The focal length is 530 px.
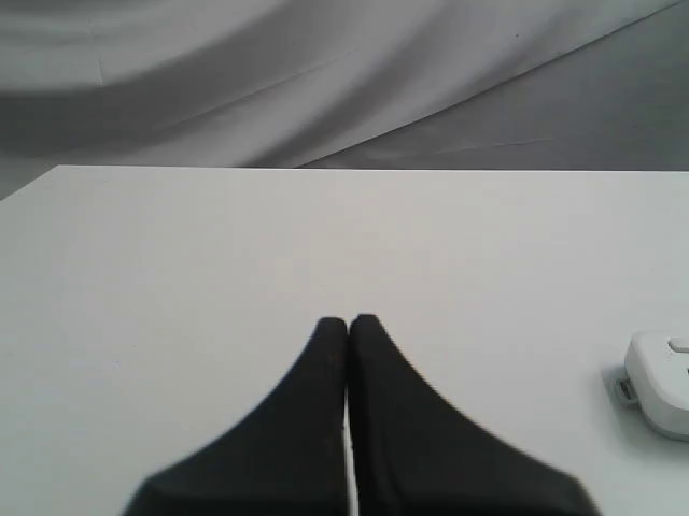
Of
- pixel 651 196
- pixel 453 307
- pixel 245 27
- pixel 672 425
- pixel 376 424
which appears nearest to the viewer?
pixel 376 424

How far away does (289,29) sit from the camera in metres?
1.020

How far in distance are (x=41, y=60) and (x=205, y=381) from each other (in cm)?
97.5

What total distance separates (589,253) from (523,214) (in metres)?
0.092

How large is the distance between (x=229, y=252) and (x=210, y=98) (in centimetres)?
65.1

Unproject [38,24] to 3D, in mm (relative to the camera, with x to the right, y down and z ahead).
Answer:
(-600, -414, 1055)

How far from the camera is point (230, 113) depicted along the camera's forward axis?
1.113 metres

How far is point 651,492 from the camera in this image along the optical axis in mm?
285

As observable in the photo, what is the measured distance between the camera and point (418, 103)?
108.6 centimetres

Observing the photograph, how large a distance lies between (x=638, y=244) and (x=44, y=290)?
1.818 feet

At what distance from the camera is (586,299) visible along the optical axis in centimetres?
43.0

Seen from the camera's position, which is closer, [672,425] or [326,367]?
[326,367]

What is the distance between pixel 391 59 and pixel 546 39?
0.293 meters

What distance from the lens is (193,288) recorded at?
1.601 feet

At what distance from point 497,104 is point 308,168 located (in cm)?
41.7

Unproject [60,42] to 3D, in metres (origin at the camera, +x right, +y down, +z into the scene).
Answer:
(-0.561, -0.382, 1.066)

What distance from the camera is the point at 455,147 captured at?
1.131 meters

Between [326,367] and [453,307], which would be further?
[453,307]

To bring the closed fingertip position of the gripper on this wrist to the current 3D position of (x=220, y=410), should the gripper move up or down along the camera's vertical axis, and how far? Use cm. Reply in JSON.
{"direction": "down", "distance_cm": 8.8}

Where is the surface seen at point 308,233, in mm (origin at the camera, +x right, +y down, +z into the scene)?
(-36, 0, 563)

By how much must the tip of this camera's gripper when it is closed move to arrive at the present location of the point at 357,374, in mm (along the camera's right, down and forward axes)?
(1, -7, -24)

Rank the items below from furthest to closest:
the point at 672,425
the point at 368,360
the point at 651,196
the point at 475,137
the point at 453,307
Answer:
the point at 475,137, the point at 651,196, the point at 453,307, the point at 672,425, the point at 368,360

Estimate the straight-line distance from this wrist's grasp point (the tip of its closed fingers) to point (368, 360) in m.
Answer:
0.027

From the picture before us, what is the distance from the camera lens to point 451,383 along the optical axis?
365mm

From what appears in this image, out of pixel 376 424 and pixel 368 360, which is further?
pixel 368 360

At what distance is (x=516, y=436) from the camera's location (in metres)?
0.323

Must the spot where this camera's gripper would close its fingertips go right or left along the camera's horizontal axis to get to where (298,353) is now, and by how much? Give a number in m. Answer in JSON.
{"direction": "left", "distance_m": 0.035}
